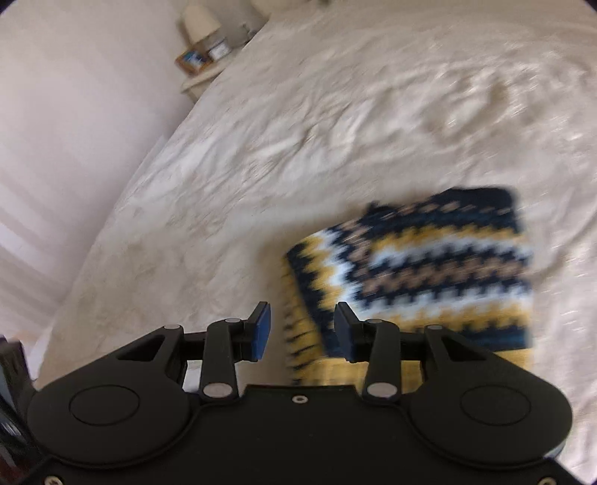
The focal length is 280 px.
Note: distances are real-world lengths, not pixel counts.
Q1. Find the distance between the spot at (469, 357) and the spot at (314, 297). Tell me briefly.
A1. Around 169 mm, point to point.

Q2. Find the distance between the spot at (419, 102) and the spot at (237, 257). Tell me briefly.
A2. Around 353 mm, point to point.

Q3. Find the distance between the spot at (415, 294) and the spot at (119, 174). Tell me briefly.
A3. Around 1365 mm, point to point.

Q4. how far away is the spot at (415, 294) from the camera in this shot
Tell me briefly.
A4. 203 mm or so.

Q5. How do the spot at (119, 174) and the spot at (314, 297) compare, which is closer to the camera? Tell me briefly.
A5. Closer: the spot at (314, 297)

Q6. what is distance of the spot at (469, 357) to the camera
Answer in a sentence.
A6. I'd estimate 69 mm.

